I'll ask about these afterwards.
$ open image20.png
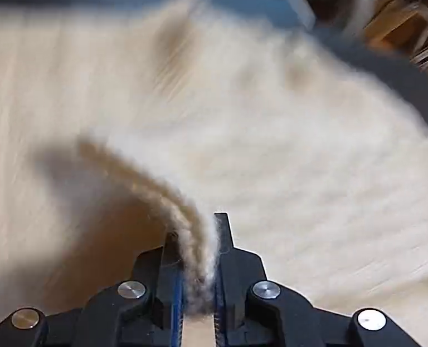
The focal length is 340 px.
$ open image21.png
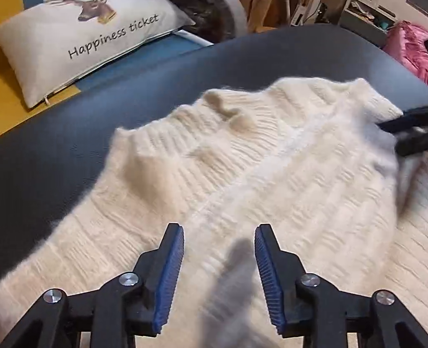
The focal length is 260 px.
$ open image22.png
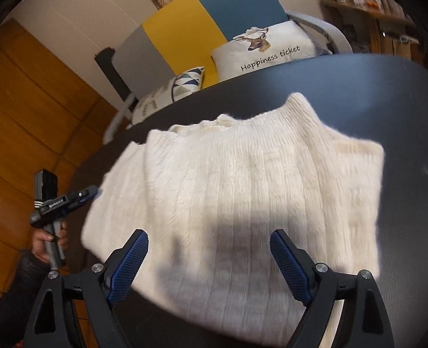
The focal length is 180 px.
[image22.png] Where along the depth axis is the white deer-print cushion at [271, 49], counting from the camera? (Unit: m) The camera is 0.589 m from the white deer-print cushion at [271, 49].
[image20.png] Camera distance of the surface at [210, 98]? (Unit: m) 0.195 m, roughly.
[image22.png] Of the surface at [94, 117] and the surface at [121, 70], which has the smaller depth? Pretty sure it's the surface at [121, 70].
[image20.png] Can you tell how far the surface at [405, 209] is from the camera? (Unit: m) The depth is 0.255 m.
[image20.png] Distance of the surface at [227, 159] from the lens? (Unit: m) It's about 0.187 m away.
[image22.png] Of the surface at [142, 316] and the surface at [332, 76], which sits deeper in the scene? That would be the surface at [332, 76].
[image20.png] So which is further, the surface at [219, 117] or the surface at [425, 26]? My answer is the surface at [425, 26].
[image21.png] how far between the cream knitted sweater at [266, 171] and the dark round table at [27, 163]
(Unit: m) Roughly 0.202 m in a straight line.
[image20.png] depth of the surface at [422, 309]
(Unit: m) Roughly 0.223 m.
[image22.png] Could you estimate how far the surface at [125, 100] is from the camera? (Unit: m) Estimated at 1.226 m.
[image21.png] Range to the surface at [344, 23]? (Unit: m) It's 2.108 m away.
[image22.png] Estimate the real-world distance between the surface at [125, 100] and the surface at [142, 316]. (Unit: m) Roughly 1.475 m.
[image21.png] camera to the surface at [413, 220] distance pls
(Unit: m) Somewhere near 0.191 m.
